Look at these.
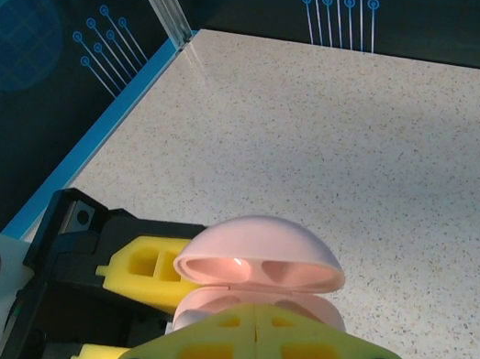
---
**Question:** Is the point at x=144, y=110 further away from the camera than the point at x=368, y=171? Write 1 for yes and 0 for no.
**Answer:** 1

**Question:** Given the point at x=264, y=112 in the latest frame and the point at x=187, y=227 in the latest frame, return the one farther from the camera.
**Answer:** The point at x=264, y=112 in the latest frame.

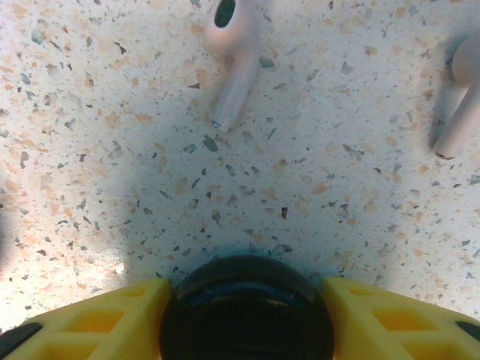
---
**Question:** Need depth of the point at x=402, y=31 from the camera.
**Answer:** Approx. 7.5 cm.

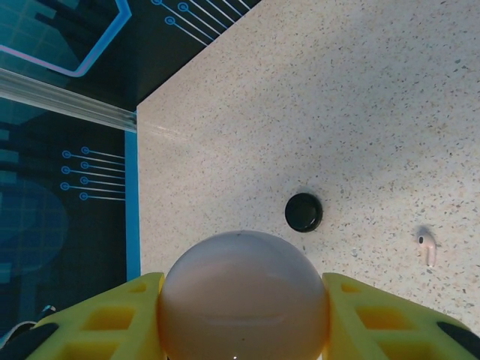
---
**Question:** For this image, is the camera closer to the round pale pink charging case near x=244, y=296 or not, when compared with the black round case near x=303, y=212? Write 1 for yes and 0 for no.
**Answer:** 1

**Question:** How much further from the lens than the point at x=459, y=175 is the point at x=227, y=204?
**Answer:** Approx. 19.8 cm.

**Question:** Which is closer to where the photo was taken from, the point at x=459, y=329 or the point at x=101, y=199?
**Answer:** The point at x=459, y=329.

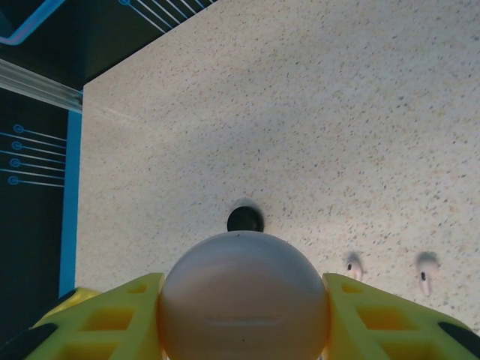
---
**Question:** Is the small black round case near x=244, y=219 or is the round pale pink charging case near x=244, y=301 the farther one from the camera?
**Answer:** The small black round case.

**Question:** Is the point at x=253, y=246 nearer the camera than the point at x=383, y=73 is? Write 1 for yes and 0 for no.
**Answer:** 1

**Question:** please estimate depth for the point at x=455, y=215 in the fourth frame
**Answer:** Approx. 26.0 cm.

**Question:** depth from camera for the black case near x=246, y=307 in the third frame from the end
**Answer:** Approx. 7.3 cm.

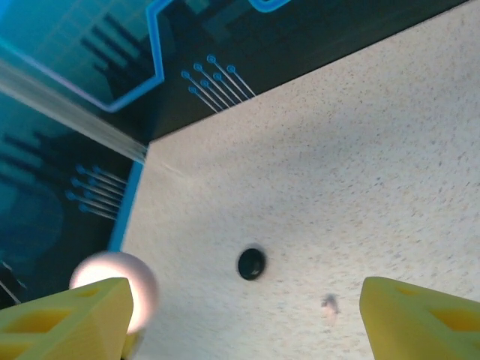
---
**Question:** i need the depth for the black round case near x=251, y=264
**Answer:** Approx. 44.5 cm.

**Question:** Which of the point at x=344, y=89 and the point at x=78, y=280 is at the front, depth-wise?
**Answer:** The point at x=78, y=280.

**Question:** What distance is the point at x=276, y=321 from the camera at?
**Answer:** Approx. 40.1 cm.

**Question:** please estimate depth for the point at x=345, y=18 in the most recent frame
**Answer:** Approx. 46.6 cm.

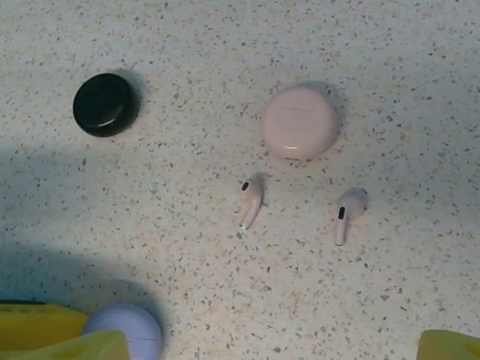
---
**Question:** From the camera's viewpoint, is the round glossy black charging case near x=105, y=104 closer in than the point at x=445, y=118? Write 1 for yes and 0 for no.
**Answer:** 0

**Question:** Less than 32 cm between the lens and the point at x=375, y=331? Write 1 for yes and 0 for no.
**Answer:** 1

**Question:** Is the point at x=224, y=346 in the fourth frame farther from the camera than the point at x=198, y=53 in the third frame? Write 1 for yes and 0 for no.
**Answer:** 0

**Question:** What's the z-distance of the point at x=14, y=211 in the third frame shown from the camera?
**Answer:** Approx. 54.8 cm.

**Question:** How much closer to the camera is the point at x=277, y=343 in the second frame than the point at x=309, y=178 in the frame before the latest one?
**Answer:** 39.0 cm.

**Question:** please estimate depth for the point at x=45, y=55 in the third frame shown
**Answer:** Approx. 55.2 cm.

